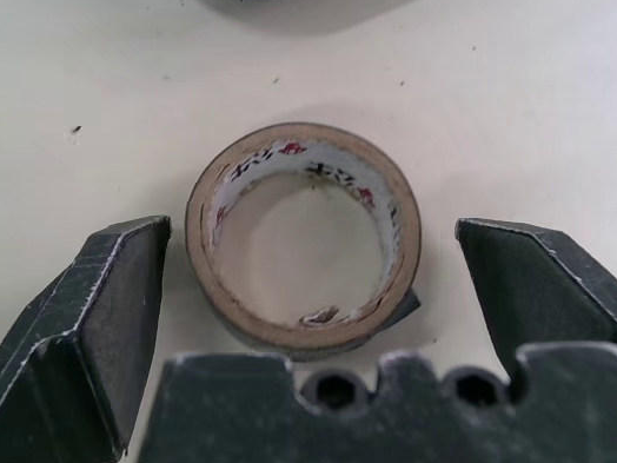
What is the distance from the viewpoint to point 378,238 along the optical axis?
11.2 cm

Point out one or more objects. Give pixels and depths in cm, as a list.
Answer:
- roll (307, 233): 11.3 cm

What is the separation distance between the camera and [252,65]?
130mm

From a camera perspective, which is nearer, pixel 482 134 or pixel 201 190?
pixel 201 190

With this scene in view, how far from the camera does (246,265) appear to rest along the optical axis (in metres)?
0.110

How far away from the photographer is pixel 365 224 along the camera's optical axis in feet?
0.374

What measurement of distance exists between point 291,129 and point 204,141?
28 millimetres

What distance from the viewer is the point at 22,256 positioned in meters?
0.106

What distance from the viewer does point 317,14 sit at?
0.138 meters

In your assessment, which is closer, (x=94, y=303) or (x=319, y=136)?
(x=94, y=303)

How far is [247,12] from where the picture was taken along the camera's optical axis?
0.136 metres

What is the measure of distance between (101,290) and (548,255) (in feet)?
0.221

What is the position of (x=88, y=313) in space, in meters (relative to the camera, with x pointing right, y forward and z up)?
(-0.029, 0.061, -0.011)

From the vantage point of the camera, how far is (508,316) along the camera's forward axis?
3.43 inches

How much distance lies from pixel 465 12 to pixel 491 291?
9.7 centimetres

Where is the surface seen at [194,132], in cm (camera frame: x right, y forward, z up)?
(-3.0, 12.2, 2.6)

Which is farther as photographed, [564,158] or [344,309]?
[564,158]
